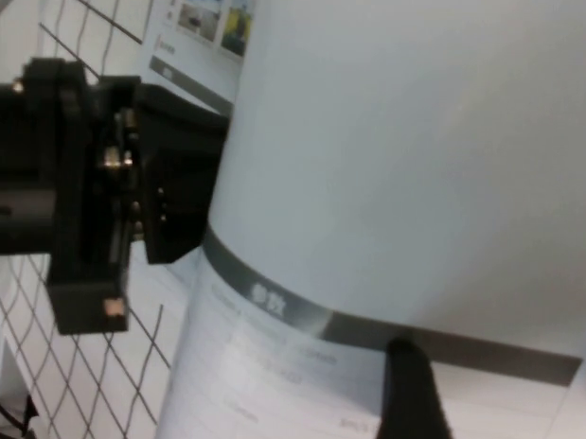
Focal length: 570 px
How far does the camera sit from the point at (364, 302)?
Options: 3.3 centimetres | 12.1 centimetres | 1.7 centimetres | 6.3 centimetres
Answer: 12.1 centimetres
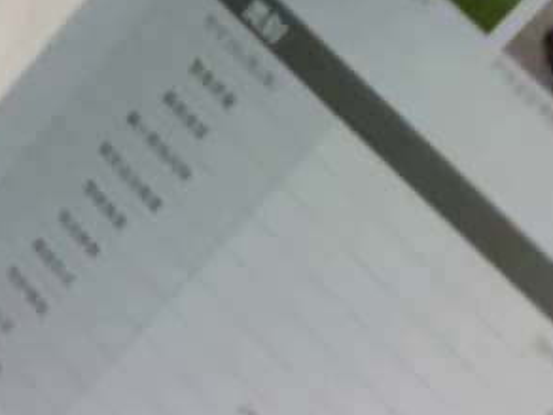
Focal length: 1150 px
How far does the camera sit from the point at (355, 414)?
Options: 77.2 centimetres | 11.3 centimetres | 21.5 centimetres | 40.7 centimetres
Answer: 21.5 centimetres
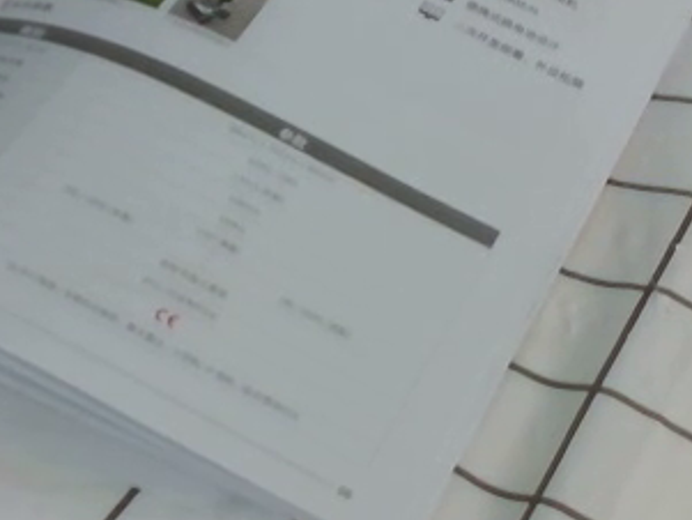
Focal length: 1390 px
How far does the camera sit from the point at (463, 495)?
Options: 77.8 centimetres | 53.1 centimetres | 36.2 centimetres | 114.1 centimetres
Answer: 36.2 centimetres
